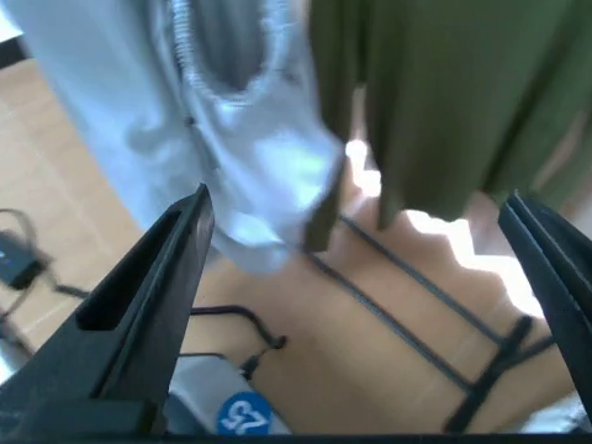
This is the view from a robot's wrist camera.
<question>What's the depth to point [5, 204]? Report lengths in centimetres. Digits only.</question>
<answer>138.7</answer>
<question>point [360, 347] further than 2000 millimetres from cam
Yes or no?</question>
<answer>no</answer>
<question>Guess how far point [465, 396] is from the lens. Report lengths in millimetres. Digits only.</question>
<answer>920</answer>
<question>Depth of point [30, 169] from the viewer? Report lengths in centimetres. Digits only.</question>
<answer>144.8</answer>
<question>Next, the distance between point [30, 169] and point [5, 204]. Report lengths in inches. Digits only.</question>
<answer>5.6</answer>
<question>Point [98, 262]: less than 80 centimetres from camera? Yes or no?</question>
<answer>no</answer>
